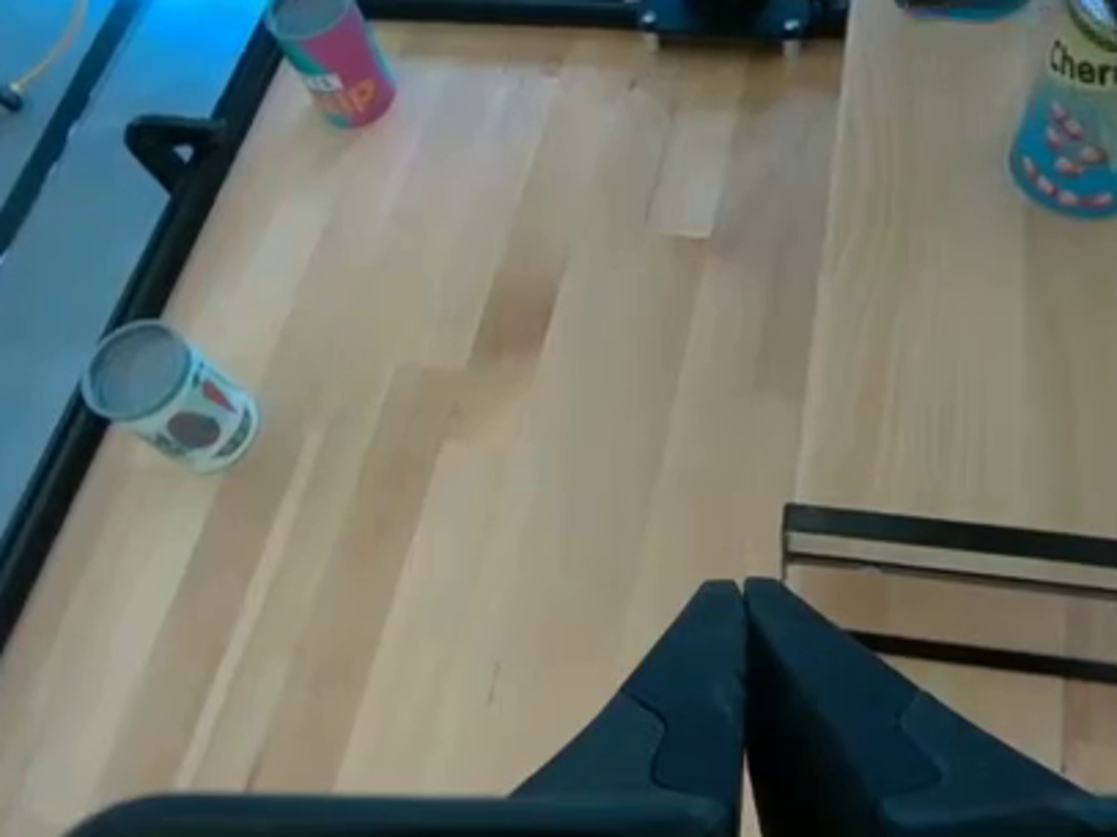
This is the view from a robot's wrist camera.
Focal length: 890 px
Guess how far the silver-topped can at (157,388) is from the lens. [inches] ~20 in.
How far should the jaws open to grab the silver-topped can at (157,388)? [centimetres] ~6 cm.
